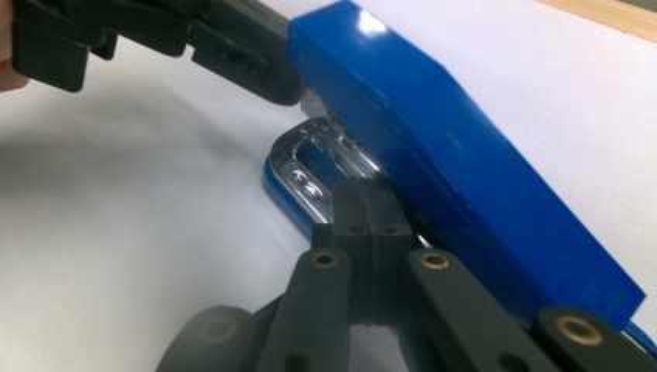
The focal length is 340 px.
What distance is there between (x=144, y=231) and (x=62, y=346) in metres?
0.041

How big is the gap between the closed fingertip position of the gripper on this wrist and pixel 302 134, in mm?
36

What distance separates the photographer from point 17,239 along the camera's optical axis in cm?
12.3

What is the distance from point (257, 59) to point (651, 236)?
6.02 inches

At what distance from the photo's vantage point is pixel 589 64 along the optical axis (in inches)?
7.26

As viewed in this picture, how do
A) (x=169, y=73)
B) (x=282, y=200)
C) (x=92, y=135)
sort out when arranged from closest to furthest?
(x=282, y=200), (x=92, y=135), (x=169, y=73)

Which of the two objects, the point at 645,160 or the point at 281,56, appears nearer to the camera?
the point at 281,56

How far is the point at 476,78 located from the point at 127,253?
0.180 m

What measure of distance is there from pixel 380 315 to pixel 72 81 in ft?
0.368

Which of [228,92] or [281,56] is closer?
[281,56]

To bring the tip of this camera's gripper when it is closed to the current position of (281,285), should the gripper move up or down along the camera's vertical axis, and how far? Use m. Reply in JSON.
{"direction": "down", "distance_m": 0.027}

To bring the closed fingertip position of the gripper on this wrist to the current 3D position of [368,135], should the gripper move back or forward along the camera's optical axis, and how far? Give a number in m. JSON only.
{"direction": "back", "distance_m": 0.025}

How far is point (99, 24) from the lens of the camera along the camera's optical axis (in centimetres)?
8.4

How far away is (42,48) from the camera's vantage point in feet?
0.306

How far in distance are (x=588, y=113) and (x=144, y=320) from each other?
207mm

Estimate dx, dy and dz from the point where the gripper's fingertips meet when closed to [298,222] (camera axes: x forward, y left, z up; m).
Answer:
(0.010, 0.020, -0.007)

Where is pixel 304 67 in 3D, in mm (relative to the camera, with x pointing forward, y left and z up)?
(98, 7, 34)

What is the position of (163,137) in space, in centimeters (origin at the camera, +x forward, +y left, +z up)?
(15.3, 7.5, 2.2)

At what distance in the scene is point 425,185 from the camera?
0.081m

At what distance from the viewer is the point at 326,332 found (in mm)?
43

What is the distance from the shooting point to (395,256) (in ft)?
0.218

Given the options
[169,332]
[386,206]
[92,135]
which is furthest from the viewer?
[92,135]

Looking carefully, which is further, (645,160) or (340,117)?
(645,160)

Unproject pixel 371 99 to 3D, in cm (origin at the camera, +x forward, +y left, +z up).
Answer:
(8.4, -1.1, 2.1)

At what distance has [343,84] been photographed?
0.291 feet

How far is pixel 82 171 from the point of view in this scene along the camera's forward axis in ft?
0.465

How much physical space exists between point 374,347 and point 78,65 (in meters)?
0.121
